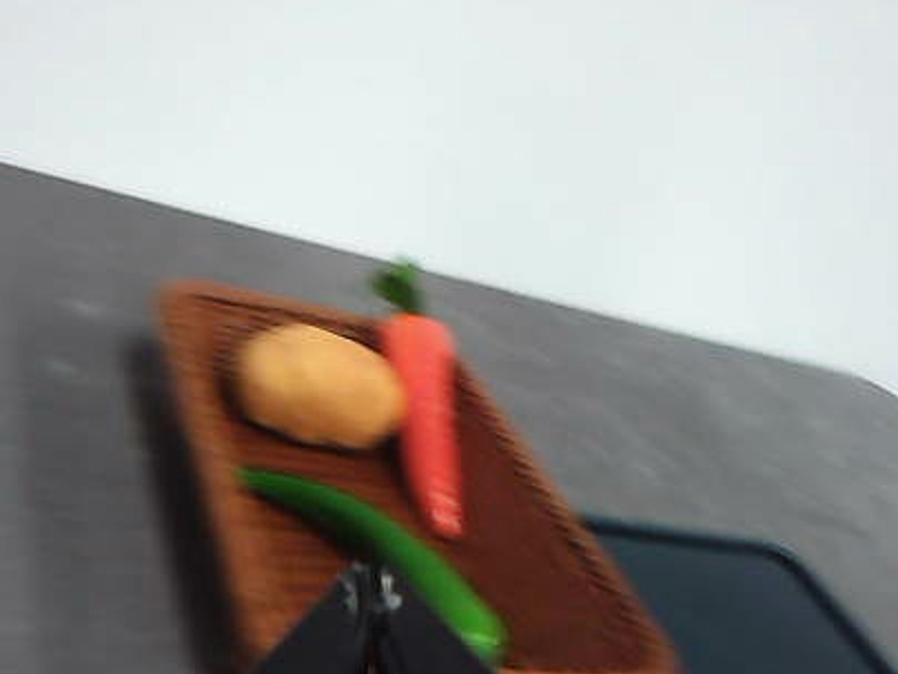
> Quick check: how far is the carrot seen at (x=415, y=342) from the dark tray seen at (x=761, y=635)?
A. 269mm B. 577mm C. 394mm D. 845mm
A. 269mm
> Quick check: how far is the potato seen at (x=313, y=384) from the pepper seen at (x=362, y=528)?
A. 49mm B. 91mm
B. 91mm
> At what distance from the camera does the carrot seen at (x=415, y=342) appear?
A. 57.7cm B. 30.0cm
A. 57.7cm
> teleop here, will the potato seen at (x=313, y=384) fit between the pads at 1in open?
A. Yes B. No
B. No
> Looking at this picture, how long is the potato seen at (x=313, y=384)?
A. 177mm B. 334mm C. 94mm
C. 94mm
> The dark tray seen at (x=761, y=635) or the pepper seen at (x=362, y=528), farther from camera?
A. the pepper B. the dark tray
B. the dark tray
